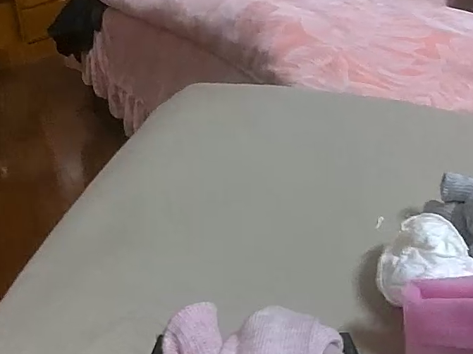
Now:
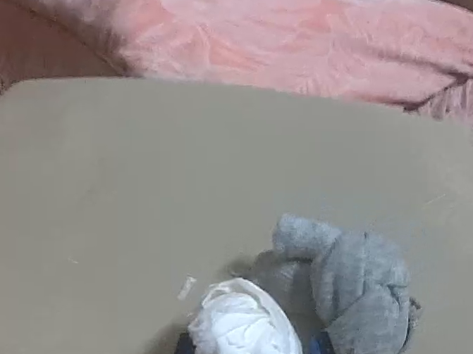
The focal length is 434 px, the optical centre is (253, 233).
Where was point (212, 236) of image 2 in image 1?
[389, 194]
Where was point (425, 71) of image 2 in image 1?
out of view
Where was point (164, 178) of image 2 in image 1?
[346, 157]
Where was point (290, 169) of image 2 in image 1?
[433, 157]
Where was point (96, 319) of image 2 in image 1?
[320, 238]
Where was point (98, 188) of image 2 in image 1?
[298, 161]
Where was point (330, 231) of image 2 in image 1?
out of view
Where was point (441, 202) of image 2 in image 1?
out of view
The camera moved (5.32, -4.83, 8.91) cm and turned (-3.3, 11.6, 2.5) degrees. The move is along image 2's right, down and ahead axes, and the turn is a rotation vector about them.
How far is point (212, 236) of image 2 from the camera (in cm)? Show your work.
In image 1: (389, 194)
Lens distortion: too large to triangulate
Estimated depth: about 21.1 cm
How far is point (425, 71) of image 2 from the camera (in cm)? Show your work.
In image 1: out of view, so can't triangulate
Estimated depth: about 63.8 cm
